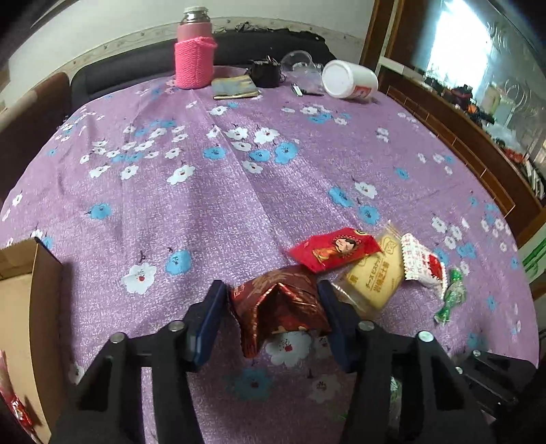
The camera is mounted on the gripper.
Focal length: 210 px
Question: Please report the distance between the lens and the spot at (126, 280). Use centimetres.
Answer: Maybe 11.7 cm.

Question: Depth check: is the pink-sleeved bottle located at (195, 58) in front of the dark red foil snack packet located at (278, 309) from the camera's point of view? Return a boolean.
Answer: False

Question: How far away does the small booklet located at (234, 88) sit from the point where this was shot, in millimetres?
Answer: Its depth is about 315 mm.

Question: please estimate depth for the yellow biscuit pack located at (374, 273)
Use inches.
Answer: 5.2 in, roughly.

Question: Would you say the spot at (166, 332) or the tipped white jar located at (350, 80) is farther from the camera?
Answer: It's the tipped white jar located at (350, 80).

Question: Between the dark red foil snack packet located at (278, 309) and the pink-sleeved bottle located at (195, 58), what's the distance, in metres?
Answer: About 0.432 m apart.

